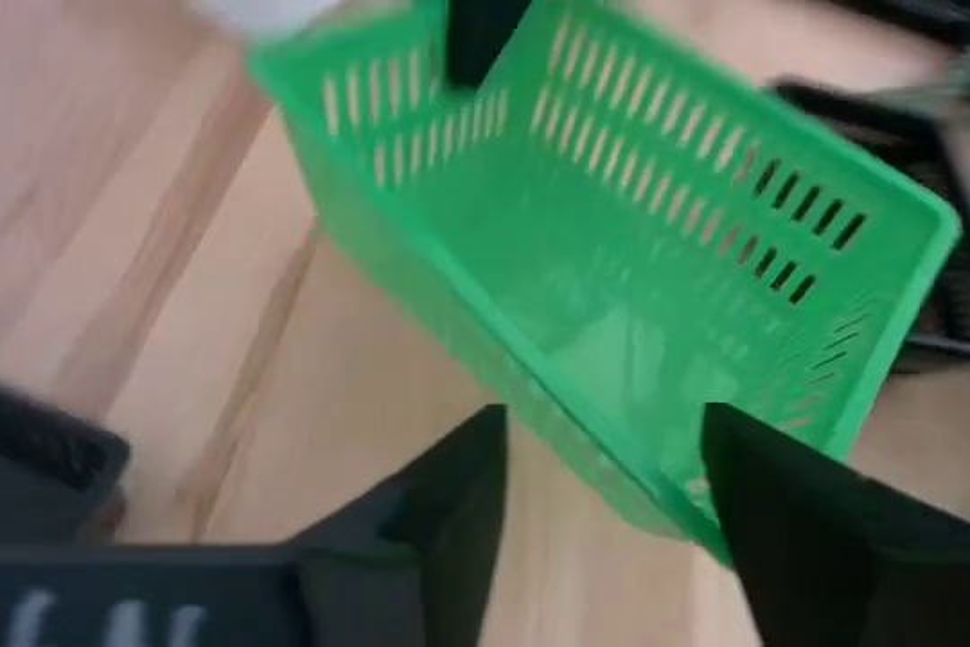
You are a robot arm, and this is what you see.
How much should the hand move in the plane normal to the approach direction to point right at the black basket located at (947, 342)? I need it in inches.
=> right by 6.4 in and down by 1.5 in
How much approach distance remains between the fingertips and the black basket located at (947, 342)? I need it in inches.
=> 5.4 in
